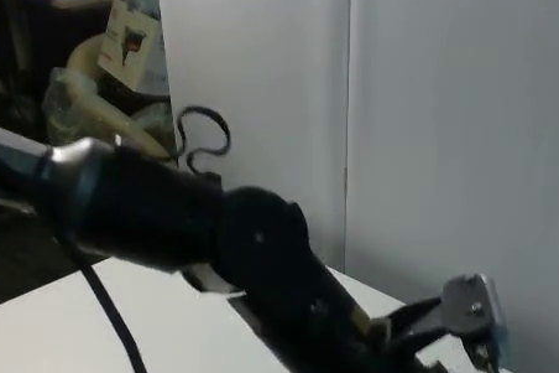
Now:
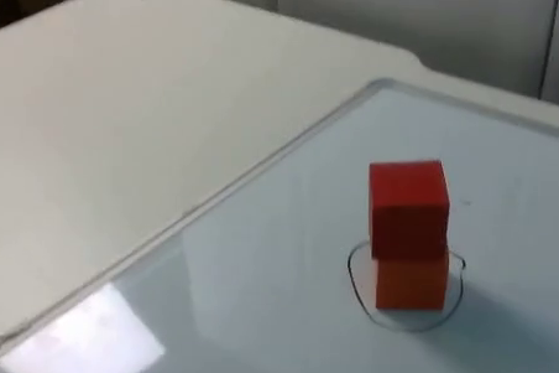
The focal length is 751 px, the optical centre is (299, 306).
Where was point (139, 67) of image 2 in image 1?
[211, 330]
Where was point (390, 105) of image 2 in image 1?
out of view
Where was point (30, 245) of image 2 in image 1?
out of view
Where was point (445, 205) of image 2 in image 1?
out of view
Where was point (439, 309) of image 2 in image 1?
out of view
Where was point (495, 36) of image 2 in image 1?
[546, 339]
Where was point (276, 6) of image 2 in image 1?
[341, 268]
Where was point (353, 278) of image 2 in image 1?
out of view
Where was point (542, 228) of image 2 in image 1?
out of view
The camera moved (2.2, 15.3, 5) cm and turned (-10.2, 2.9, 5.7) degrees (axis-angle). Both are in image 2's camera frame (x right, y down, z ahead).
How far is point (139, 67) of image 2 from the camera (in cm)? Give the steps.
Match in image 1: (211, 330)
Lens distortion: small
Without the rotation = (211, 330) rotated by (10.2, -2.9, -5.7) degrees = (167, 206)
Parallax in y = 206 - 67 = 139 px
Pixels from centre = 206 - 306 = -100 px
Depth = (focal length · move down - pixels from centre · move ahead) / parallax = (751 · 15.3 - (-100) · 5) / 139 = (11490.3 - (-500)) / 139 = 11990.3 / 139 = 86.3 cm
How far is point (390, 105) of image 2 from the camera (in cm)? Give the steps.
Match in image 1: out of view, so can't triangulate
Estimated depth ≈ 77.0 cm
